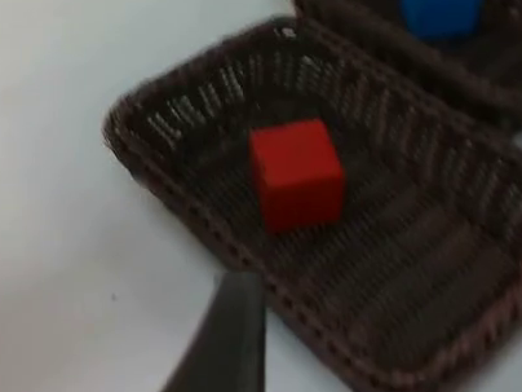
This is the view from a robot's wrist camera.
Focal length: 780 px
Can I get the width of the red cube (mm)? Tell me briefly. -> 55 mm, roughly.
